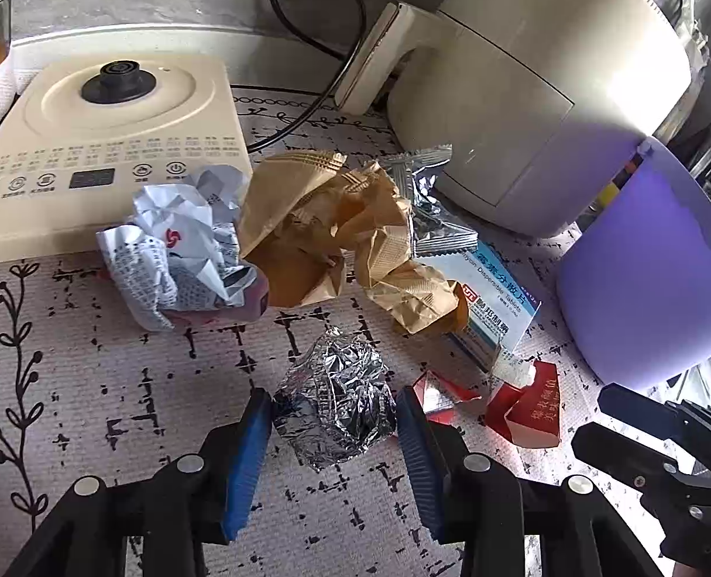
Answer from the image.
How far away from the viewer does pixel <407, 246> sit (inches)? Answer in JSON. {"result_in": 6}
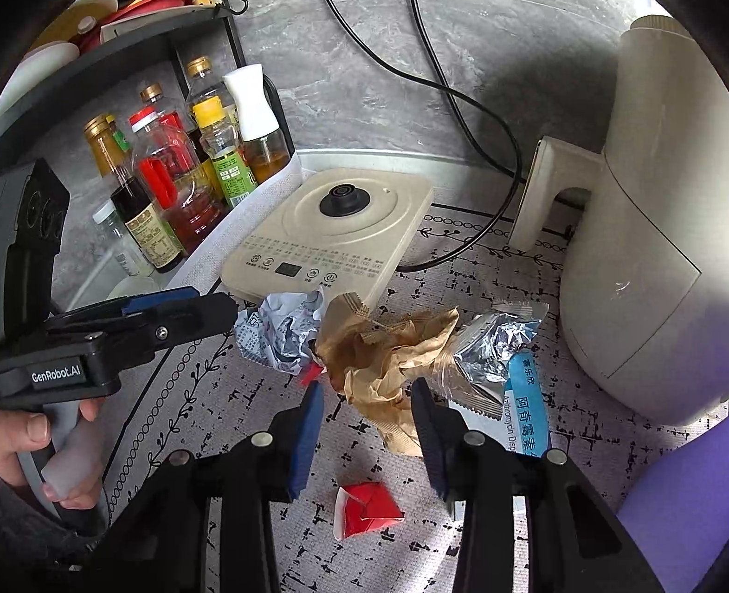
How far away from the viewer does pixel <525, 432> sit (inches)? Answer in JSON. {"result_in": 5}
